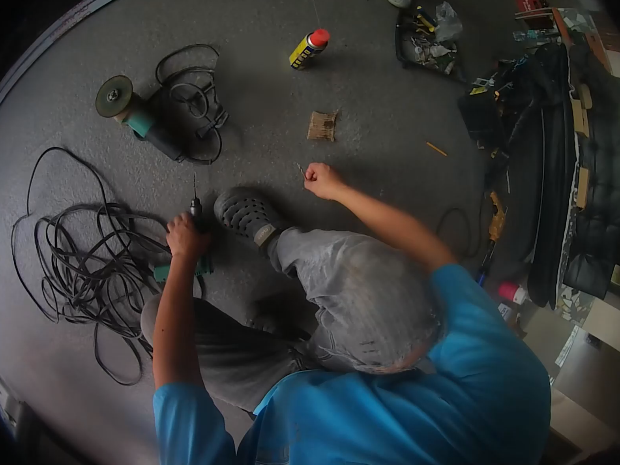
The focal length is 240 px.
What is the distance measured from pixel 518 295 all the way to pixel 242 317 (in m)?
1.65

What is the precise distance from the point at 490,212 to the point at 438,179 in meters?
0.48

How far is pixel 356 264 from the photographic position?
0.23 meters

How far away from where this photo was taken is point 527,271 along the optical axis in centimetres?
124.7

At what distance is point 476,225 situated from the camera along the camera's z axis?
3.142 feet

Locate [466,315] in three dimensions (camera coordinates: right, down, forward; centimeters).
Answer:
(16.4, 8.7, 20.5)

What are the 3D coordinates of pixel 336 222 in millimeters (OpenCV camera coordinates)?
(79, -31, 715)

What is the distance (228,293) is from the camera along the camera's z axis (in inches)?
25.13

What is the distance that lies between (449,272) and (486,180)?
96.8 cm

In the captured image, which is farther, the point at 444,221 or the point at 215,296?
the point at 444,221

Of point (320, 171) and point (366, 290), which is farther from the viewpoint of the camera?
point (320, 171)

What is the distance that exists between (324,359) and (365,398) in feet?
0.55

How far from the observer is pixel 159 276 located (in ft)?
1.71

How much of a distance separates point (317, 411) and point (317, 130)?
0.60m

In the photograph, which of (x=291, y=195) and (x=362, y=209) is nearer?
(x=362, y=209)

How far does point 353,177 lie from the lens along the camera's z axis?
26.74 inches

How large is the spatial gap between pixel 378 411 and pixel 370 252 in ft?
0.53

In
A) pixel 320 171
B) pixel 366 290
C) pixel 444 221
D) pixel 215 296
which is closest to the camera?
pixel 366 290

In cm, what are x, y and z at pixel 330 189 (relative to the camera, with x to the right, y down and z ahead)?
(4.2, -8.8, 49.1)

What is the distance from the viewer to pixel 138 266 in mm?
510

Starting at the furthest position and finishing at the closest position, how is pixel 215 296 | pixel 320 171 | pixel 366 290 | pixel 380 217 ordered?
pixel 215 296
pixel 320 171
pixel 380 217
pixel 366 290

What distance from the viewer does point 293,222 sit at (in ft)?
2.07

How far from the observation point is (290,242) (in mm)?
425
